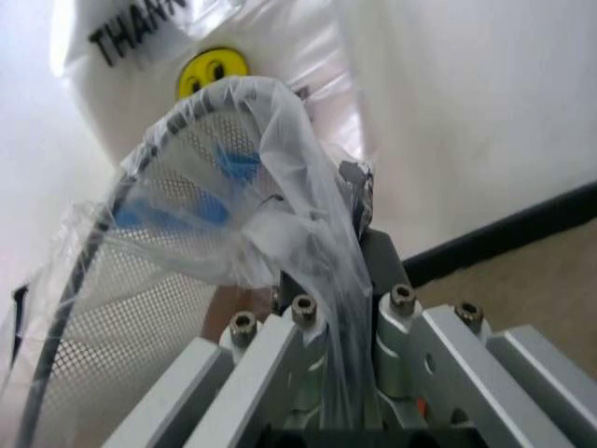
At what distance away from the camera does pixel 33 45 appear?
0.402m

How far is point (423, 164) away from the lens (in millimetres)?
459

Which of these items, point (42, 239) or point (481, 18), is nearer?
point (481, 18)

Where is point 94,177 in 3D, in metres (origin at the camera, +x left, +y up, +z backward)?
(0.318, 0.057, -0.477)

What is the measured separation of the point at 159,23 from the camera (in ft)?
1.161

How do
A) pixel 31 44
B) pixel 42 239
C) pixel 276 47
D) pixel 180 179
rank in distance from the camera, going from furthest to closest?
pixel 42 239
pixel 31 44
pixel 276 47
pixel 180 179

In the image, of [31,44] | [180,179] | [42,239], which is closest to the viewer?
[180,179]

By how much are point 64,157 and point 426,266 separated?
60.1cm

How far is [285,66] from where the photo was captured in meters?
0.352

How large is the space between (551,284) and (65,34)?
2.157 feet

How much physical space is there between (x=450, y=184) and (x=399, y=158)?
0.088 m

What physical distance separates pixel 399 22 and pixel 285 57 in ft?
0.527

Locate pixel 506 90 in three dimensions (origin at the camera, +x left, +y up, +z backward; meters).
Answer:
(-0.292, 0.140, -0.414)

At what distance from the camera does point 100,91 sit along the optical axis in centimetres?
33.5

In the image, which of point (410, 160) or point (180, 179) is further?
point (410, 160)

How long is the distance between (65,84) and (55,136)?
181 mm

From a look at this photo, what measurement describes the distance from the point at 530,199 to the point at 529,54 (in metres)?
0.170

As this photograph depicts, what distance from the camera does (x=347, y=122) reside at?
0.360 meters

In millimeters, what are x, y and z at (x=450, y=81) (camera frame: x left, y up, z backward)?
(-212, 148, -412)

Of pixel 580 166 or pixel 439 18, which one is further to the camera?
pixel 580 166

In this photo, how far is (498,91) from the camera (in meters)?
0.415

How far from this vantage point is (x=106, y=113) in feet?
1.130

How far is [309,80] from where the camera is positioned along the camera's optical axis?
355 millimetres
